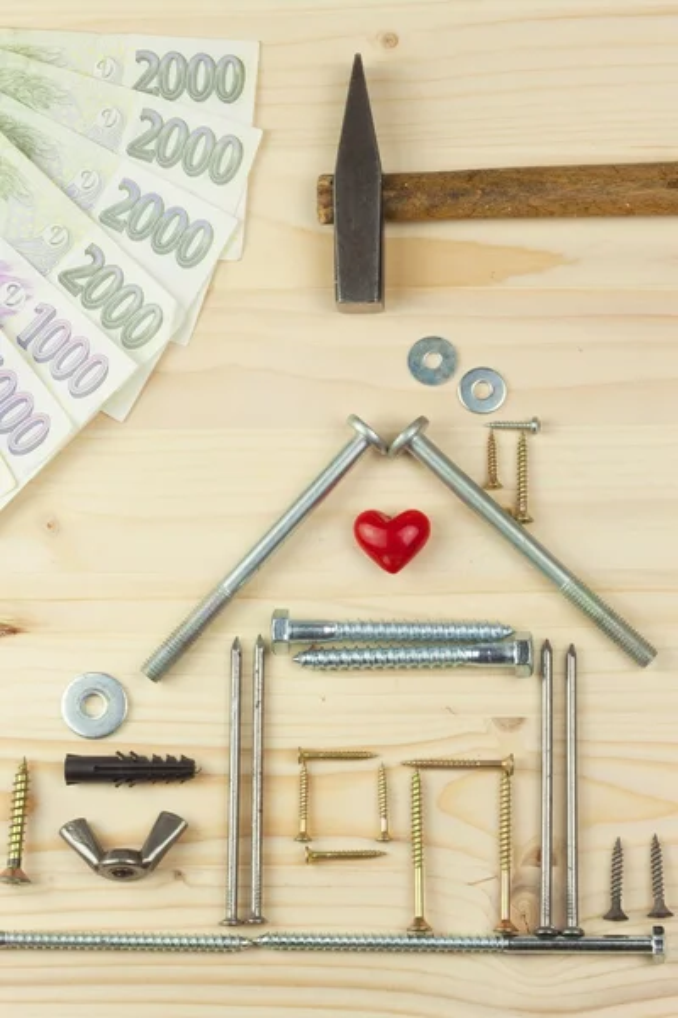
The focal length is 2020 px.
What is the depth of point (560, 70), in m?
0.883
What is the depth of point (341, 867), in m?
0.831
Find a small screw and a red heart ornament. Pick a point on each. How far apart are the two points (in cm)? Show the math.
Small screw: at (417, 857), depth ≈ 82.4 cm
Red heart ornament: at (392, 536), depth ≈ 83.2 cm
Gap in the image plane ≈ 13.1 cm
Depth gap = 83.2 − 82.4 = 0.8 cm
Distance = √(gap in the image plane² + depth gap²) = √(13.1² + 0.8²) = 13.1 cm
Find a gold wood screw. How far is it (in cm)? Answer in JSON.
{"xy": [505, 850], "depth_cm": 82.4}
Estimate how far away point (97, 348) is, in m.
0.856
